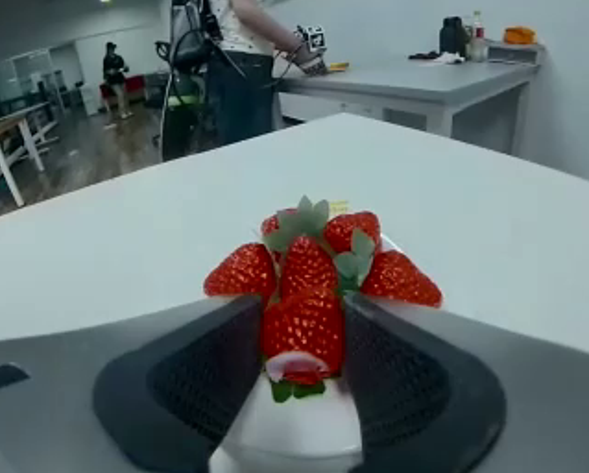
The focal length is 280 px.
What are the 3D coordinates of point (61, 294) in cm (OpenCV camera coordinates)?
(-16.1, 5.0, 17.1)

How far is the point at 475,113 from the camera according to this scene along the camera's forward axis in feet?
4.236

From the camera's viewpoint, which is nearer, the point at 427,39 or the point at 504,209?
the point at 504,209

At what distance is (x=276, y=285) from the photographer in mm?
128

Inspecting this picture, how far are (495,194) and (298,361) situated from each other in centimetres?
21.6

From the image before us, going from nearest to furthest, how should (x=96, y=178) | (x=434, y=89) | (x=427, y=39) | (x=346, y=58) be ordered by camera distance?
1. (x=434, y=89)
2. (x=427, y=39)
3. (x=346, y=58)
4. (x=96, y=178)

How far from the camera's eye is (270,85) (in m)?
0.974

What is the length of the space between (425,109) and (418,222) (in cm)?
57.0

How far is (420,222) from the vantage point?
201mm

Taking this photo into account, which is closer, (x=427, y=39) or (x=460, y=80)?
(x=460, y=80)

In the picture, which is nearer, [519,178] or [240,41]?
[519,178]

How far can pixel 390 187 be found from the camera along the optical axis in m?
0.242

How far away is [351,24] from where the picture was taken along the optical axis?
164.5 cm

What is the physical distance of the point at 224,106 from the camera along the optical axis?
3.075ft

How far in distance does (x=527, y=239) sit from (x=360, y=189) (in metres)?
0.140

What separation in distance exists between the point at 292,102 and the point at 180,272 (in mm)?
2910

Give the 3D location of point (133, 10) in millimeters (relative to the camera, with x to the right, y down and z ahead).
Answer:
(-3231, -4115, 3770)

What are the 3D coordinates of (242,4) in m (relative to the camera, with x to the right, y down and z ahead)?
(-0.182, -0.747, 0.701)

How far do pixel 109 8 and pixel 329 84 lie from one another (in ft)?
18.881

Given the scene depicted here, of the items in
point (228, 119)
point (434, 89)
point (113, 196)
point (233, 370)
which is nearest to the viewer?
point (233, 370)

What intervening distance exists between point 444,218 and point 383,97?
2.093ft

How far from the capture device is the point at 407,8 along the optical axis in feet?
4.118

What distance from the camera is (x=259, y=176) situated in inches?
11.18
